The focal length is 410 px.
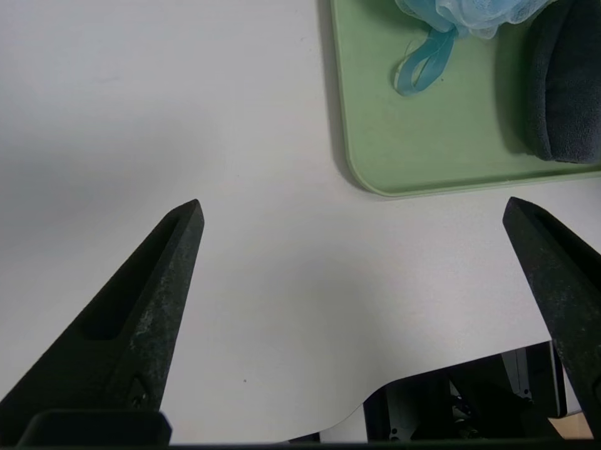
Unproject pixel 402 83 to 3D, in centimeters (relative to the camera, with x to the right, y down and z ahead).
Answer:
(7.6, -10.6, 29.6)

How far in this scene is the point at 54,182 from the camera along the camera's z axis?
0.253m

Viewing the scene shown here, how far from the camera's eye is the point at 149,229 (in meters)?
0.266

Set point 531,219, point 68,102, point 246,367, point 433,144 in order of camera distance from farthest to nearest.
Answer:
point 433,144 → point 246,367 → point 68,102 → point 531,219

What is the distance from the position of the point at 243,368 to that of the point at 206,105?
18.1 centimetres

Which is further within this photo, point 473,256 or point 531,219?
point 473,256

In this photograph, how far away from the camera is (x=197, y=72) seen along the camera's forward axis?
0.879 ft

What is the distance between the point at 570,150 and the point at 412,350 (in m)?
0.192

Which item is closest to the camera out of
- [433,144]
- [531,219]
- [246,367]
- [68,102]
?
[531,219]

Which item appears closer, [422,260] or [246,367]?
[246,367]

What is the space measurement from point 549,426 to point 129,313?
15.95 inches

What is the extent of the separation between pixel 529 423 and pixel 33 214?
1.393ft

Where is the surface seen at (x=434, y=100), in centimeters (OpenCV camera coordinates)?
(10.4, -9.6, 30.5)

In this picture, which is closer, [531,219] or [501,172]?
[531,219]

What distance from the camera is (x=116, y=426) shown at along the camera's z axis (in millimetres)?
60

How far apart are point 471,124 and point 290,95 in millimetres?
147

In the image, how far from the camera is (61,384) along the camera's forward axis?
2.68 inches

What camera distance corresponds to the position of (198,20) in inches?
10.49

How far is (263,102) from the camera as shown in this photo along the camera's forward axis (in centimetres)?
27.8

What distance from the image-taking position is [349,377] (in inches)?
11.88

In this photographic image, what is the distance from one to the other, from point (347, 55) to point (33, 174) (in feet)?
0.720

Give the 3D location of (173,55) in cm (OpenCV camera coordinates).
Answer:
(-8.2, -11.0, 26.4)

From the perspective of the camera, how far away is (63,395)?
0.067 metres
